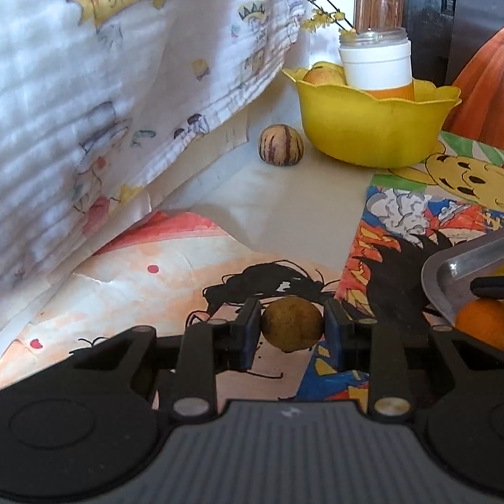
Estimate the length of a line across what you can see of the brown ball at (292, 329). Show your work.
True size ≈ 2.5 cm
Endpoints: (286, 297), (297, 350)
Size in pixels = √((297 - 286)² + (350 - 297)²) = 54 px
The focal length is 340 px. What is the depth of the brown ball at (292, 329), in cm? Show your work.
Distance = focal length · true size / size in pixels = 340 · 2.5 / 54 = 15.7 cm
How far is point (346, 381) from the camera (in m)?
0.164
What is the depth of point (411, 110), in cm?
31.1
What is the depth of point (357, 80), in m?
0.348
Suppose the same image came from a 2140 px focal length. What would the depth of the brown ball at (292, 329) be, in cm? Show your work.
Distance = focal length · true size / size in pixels = 2140 · 2.5 / 54 = 99.1 cm
